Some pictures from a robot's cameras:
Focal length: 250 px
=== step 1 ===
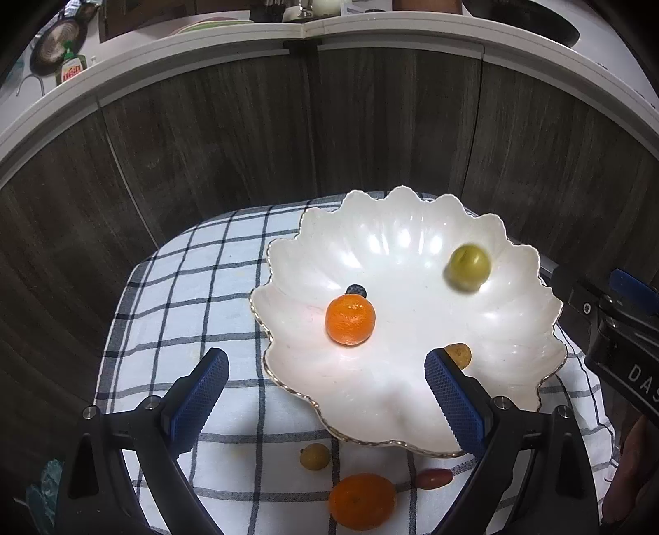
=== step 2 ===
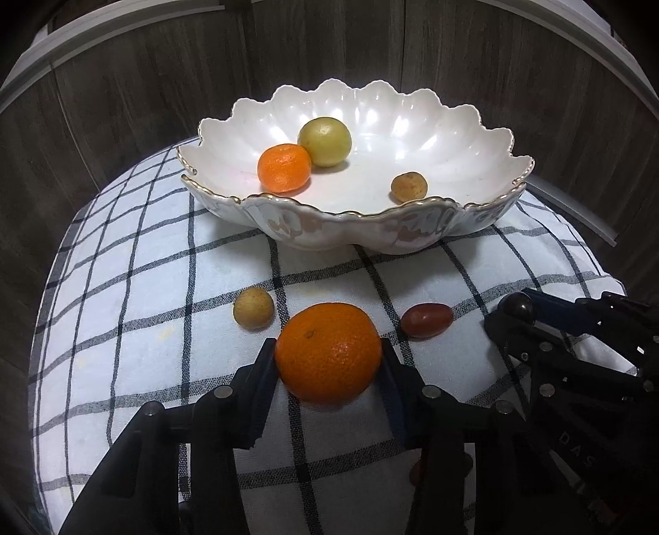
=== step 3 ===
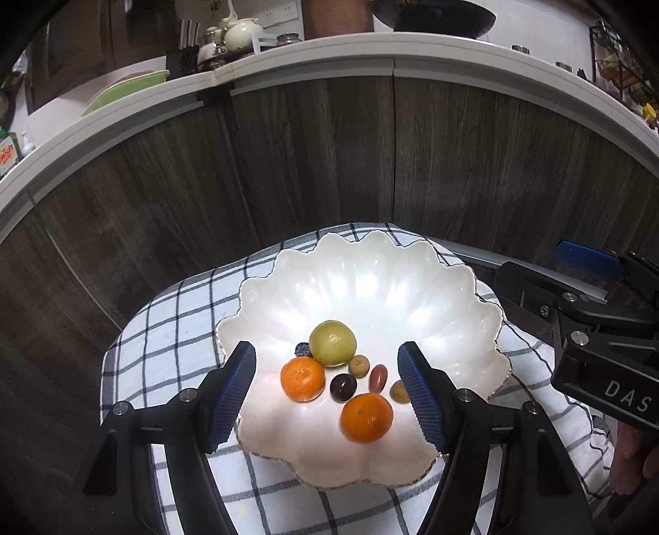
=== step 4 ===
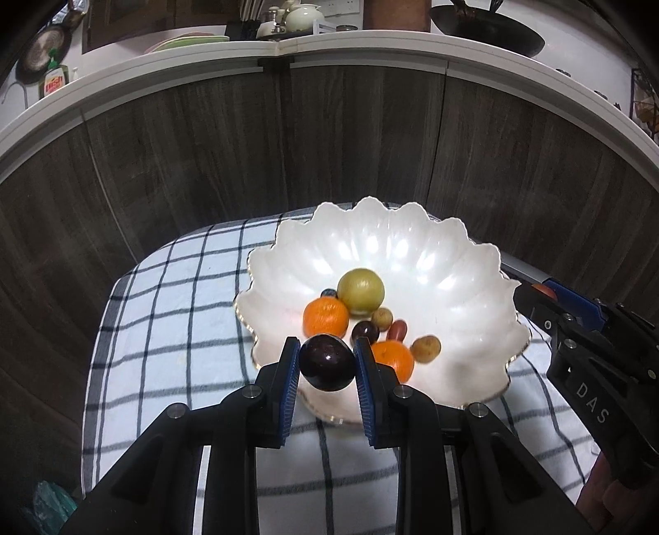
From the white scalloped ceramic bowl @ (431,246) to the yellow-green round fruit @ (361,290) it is thirteen centimetres.
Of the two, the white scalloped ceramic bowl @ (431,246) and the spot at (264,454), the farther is the white scalloped ceramic bowl @ (431,246).
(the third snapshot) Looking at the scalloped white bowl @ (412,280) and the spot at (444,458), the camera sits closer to the spot at (444,458).
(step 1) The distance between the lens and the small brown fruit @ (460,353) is nineteen centimetres.
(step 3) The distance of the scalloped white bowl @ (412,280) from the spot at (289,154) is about thirty-seven centimetres.
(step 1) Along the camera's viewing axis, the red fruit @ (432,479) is thirteen centimetres out.
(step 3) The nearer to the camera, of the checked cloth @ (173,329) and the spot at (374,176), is the checked cloth @ (173,329).
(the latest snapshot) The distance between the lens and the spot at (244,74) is thirty-nine centimetres.
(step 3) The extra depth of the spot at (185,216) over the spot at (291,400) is twenty-three centimetres.
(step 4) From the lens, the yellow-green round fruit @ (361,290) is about twenty-four centimetres away.
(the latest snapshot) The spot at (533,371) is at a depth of twenty centimetres.
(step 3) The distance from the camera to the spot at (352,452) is nineteen centimetres.
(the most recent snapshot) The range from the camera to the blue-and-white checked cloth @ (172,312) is twenty-eight centimetres.
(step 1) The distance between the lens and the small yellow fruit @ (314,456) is fifteen centimetres.
